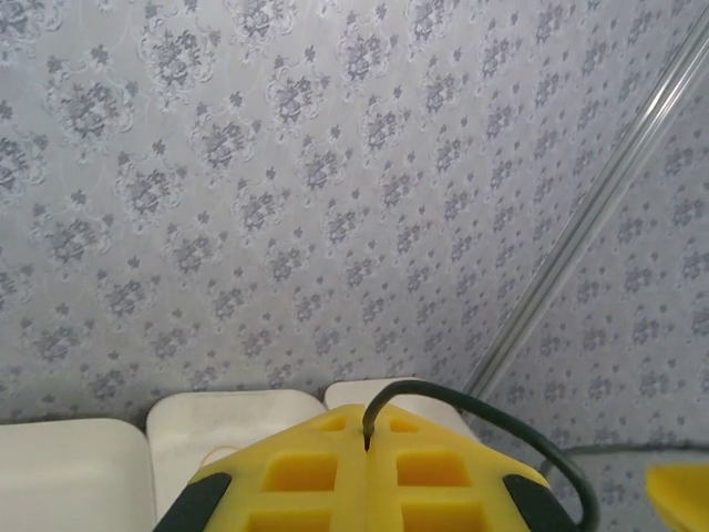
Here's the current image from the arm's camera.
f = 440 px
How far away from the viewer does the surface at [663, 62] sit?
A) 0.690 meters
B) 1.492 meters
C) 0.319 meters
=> A) 0.690 meters
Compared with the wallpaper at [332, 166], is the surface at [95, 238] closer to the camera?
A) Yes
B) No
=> A) Yes
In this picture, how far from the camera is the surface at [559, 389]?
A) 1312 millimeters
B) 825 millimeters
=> B) 825 millimeters
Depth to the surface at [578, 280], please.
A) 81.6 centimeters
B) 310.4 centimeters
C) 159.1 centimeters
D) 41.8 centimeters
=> A) 81.6 centimeters
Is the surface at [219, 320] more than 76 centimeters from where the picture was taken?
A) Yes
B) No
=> B) No
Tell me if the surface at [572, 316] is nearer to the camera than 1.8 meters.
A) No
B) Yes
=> B) Yes
